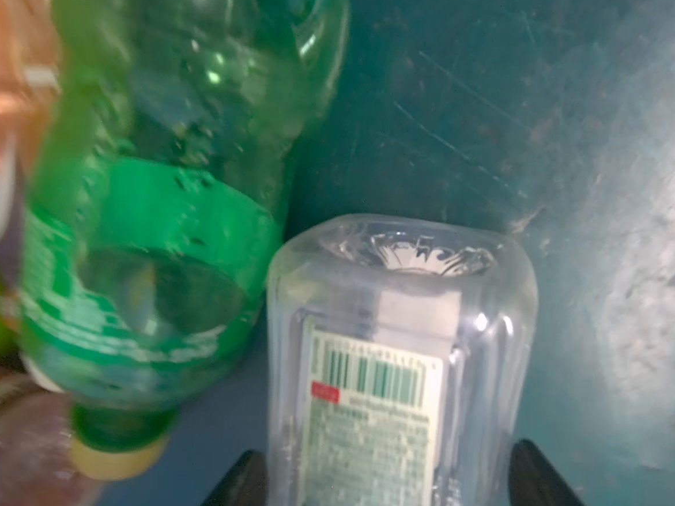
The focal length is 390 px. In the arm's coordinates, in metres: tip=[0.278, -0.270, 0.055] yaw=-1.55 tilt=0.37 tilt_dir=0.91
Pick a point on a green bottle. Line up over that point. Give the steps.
Green bottle: pixel (159, 162)
Going straight down, the gripper lands at: (416, 370)
Offset right in the picture ≈ -0.048 m
Offset up in the picture ≈ 0.068 m
Picture right, in the arm's axes = (cos(yaw), sin(yaw)) = (cos(-1.55), sin(-1.55)) = (0.021, -1.000)
Picture up, in the arm's axes = (-sin(yaw), cos(yaw)) = (1.000, 0.021)
Move = offset right × picture right + offset up × picture up = -0.048 × (0.021, -1.000) + 0.068 × (1.000, 0.021) = (0.067, 0.049) m
Target = tip + move = (0.278, -0.270) + (0.067, 0.049) = (0.345, -0.221) m
Distance to move = √(0.067² + 0.049²) = 0.083 m
Lined up before moving (within 0.02 m)? 0.083 ≥ 0.02, so no
